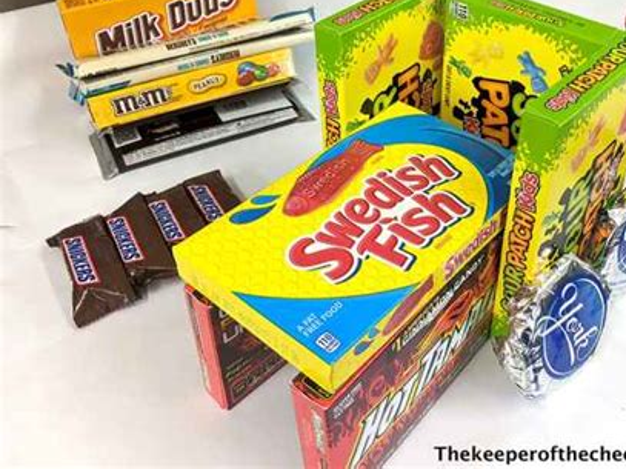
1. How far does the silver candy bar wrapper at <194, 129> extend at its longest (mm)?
approximately 140 mm
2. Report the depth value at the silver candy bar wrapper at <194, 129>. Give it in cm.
approximately 79.7 cm
